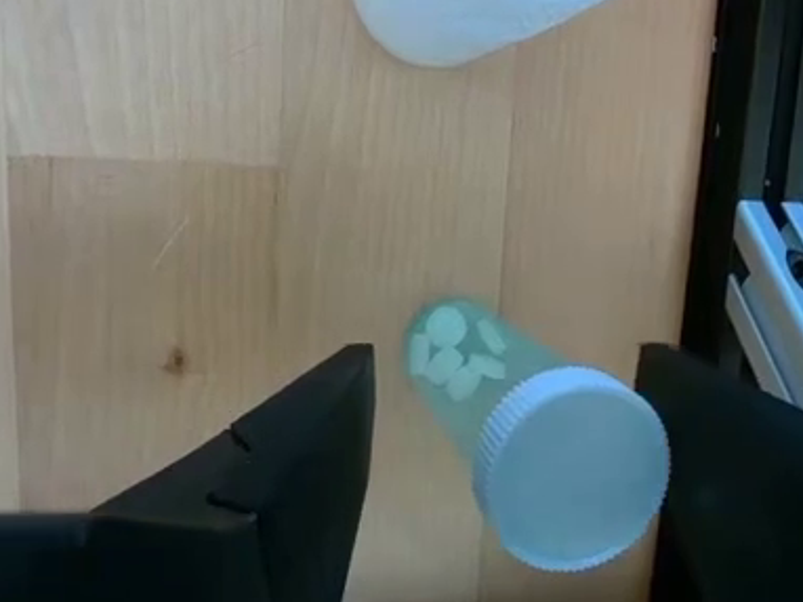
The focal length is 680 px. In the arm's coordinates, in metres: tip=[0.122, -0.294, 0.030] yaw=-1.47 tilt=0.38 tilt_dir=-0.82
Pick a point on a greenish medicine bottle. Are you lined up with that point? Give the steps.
Greenish medicine bottle: pixel (556, 434)
Going straight down, the gripper lands at: (502, 377)
Error right in the picture ≈ -0.002 m
Error up in the picture ≈ -0.001 m
Picture right, in the arm's axes = (cos(yaw), sin(yaw)) = (cos(-1.47), sin(-1.47)) = (0.101, -0.995)
Picture up, in the arm's axes = (-sin(yaw), cos(yaw)) = (0.995, 0.101)
Move = error right · picture right + error up · picture up = -0.002 · (0.101, -0.995) + (-0.001) · (0.995, 0.101) = (-0.001, 0.002) m
New position = tip + move = (0.122, -0.294) + (-0.001, 0.002) = (0.121, -0.292) m
Distance to move = √((-0.001)² + 0.002²) = 0.002 m
Lined up (within 0.02 m)? 0.002 < 0.02, so yes
